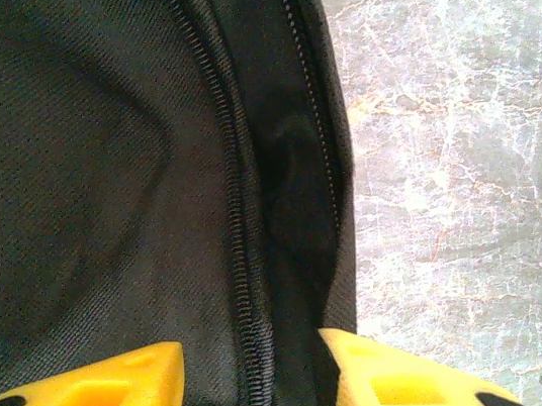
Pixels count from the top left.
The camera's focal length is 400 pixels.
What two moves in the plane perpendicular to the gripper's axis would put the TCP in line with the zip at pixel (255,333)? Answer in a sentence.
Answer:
Move the gripper 0.3 centimetres to the right and 4.4 centimetres down.
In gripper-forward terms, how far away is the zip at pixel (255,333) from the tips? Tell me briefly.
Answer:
Close to 5.1 centimetres.
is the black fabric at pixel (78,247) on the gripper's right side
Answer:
no
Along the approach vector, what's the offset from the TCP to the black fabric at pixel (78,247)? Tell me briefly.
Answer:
Still 6.8 centimetres.
